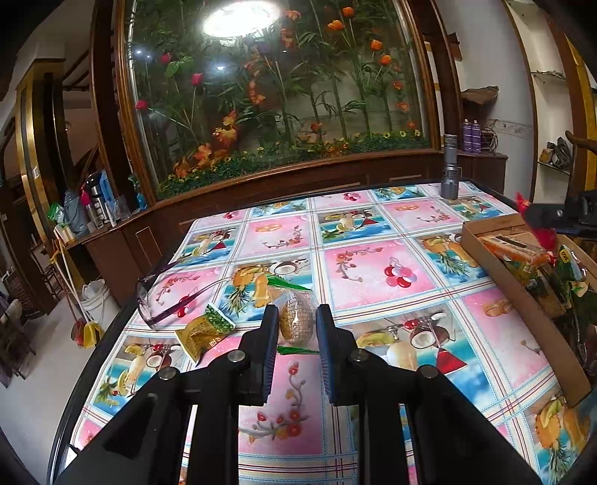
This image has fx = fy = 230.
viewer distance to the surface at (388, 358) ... 18 cm
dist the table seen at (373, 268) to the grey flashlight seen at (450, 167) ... 35 cm
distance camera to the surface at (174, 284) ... 35 cm
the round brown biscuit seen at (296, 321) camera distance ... 13 cm
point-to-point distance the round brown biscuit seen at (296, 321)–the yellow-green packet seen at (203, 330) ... 14 cm
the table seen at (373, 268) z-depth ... 29 cm
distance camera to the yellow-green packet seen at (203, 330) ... 21 cm
